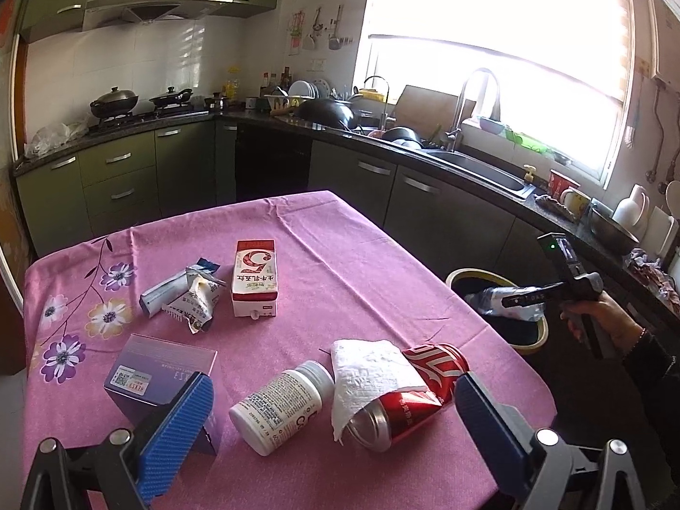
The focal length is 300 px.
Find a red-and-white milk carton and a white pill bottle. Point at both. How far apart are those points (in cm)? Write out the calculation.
Red-and-white milk carton: pixel (254, 277), depth ≈ 33.1 cm
White pill bottle: pixel (277, 412), depth ≈ 20.0 cm
Gap in the image plane ≈ 11.6 cm
Depth gap = 33.1 - 20.0 = 13.1 cm
Distance = sqrt(gap in the image plane^2 + depth gap^2) = sqrt(11.6^2 + 13.1^2) = 17.5 cm
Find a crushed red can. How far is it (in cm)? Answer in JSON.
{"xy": [412, 412], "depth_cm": 19.9}
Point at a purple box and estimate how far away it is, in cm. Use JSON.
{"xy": [157, 378], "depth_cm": 16.6}
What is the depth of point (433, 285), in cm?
42.5
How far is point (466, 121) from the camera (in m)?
1.09
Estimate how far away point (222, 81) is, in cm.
169.5
